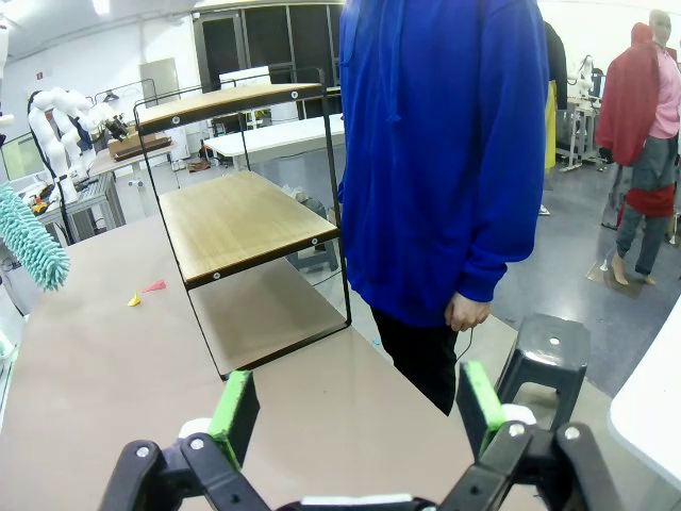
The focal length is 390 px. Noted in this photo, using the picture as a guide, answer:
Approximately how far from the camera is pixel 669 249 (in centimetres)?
204.6

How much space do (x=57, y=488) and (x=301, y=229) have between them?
47.8 cm

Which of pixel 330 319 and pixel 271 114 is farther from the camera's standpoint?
pixel 271 114

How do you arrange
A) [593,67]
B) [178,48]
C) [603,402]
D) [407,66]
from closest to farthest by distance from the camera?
[407,66], [603,402], [593,67], [178,48]

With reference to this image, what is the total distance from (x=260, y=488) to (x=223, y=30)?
7.59 meters

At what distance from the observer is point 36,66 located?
370.3 cm

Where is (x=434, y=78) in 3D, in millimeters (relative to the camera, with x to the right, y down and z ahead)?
(139, -277, 512)

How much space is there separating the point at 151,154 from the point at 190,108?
206.1 cm

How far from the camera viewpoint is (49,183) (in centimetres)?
215.4

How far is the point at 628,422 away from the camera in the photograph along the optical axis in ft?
1.12

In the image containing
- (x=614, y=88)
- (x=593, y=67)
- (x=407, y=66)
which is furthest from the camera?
(x=593, y=67)

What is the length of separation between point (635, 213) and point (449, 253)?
5.676ft

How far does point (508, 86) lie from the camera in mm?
461

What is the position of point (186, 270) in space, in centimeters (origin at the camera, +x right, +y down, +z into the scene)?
(-18.3, 0.7, 43.1)

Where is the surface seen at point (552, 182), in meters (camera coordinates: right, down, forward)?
(2.083, -0.809, 3.314)

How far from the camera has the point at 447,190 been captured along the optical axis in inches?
23.49

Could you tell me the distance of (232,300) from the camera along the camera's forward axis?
0.66m

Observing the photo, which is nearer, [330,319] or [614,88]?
[330,319]

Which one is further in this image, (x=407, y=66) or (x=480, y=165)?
(x=480, y=165)

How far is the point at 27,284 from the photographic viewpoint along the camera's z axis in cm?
191.4

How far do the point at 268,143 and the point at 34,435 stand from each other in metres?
1.78

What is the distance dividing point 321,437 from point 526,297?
5.802 feet

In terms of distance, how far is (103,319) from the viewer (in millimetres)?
634
